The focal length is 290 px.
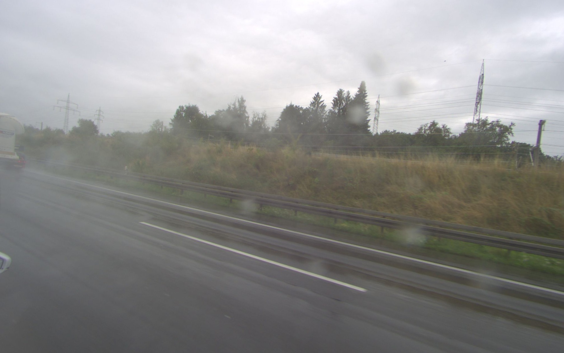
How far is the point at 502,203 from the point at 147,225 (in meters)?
15.1

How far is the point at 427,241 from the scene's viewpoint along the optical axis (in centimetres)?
1044

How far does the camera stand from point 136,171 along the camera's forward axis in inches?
819

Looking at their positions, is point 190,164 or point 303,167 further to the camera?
point 190,164

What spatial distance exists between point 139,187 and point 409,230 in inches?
644

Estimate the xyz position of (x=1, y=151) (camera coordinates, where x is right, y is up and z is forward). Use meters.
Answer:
(-19.29, 2.15, 19.85)

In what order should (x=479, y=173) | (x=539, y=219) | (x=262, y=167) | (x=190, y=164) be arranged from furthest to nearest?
(x=190, y=164) > (x=262, y=167) > (x=479, y=173) > (x=539, y=219)

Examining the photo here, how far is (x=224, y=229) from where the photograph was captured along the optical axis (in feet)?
27.6

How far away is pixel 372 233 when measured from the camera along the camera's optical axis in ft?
36.7

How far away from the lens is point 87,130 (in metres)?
40.8

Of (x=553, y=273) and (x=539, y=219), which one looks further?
(x=539, y=219)

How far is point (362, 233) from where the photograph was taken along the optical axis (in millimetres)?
11240

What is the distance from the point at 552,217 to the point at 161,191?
773 inches

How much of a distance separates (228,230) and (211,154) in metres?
16.8

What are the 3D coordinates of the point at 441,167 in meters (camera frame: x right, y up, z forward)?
(9.67, 1.01, 17.76)

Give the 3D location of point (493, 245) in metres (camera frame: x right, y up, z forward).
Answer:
(6.81, -1.91, 9.39)

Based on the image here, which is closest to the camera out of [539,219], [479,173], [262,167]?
[539,219]

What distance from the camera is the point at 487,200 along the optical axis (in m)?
13.7

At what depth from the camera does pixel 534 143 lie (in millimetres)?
27197

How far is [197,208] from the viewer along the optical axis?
1205 centimetres

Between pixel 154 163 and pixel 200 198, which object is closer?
pixel 200 198

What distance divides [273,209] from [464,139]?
234 ft

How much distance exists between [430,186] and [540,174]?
5.42 meters
